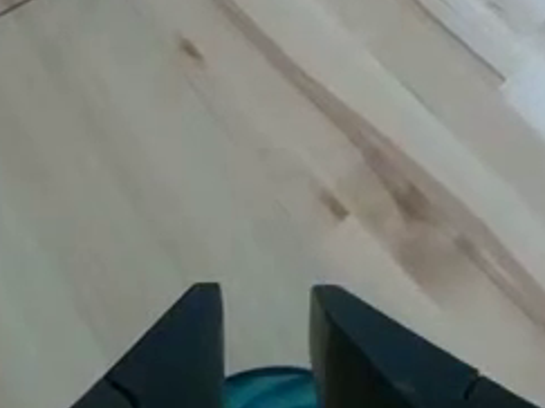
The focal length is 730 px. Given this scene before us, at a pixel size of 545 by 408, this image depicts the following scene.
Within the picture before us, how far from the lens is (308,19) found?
50.8cm

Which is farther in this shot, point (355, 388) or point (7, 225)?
point (7, 225)

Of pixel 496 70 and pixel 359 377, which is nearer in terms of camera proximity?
pixel 359 377

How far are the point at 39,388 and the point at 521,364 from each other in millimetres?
275

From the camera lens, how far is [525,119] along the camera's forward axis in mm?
494

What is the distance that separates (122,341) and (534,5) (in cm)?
36.7

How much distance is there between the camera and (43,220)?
40.1cm

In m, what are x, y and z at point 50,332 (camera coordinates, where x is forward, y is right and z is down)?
(0.382, -0.119, 0.069)

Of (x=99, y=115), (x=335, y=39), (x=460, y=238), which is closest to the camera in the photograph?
(x=99, y=115)

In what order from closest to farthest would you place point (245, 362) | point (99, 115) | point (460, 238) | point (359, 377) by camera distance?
point (359, 377) < point (245, 362) < point (99, 115) < point (460, 238)

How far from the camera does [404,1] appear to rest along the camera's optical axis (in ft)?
1.70

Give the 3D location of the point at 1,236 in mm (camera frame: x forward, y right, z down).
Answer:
(395, -151, 18)

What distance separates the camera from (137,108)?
430mm

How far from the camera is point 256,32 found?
50.1cm

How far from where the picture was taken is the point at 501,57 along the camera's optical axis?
508mm

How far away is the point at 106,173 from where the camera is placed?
414mm

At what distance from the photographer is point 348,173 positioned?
18.57 inches

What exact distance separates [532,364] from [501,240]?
0.08 metres

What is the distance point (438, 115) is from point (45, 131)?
0.829ft

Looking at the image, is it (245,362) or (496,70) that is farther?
(496,70)

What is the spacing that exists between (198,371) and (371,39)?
45.5cm

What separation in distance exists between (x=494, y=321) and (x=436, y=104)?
0.15 m

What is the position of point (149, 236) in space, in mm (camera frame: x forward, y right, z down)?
(405, -69, 18)
